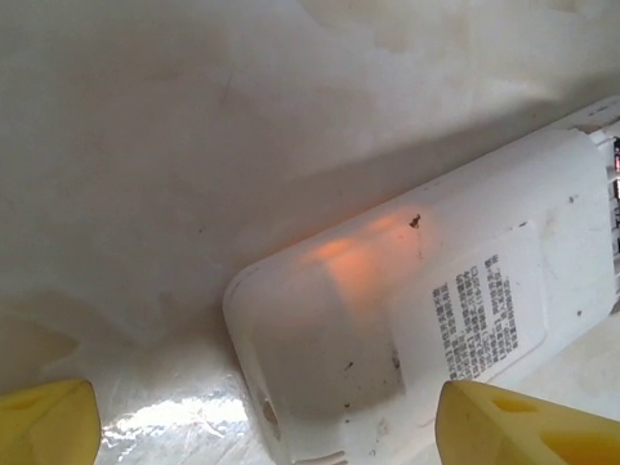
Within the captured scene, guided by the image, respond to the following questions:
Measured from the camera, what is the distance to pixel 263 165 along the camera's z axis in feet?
0.320

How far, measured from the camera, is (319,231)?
0.106m

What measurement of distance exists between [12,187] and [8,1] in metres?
0.028

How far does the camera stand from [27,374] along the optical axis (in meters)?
0.082

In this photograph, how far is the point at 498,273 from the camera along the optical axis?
0.110 meters

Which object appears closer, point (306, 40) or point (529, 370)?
point (306, 40)

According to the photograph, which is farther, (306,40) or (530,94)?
(530,94)

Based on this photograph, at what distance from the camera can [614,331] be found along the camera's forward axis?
0.553 ft

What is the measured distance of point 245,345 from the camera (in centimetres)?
9.3

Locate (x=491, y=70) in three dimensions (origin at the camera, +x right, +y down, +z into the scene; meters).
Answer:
(0.043, -0.039, 0.123)

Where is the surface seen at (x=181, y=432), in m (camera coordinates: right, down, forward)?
(-0.025, 0.039, 0.099)

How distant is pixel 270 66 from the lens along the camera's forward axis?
0.311ft

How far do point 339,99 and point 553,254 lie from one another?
5.9 centimetres

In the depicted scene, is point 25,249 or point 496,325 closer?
point 25,249

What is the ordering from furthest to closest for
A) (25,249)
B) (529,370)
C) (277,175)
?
(529,370)
(277,175)
(25,249)

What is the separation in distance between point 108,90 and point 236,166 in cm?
2.6

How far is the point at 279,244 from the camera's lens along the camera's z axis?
0.102 m

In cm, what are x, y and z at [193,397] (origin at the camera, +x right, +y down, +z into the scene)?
(-2.3, 3.2, 9.9)

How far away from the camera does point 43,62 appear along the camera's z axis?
0.247 feet

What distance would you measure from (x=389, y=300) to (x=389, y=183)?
29 millimetres

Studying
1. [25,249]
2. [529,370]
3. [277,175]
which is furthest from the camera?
[529,370]
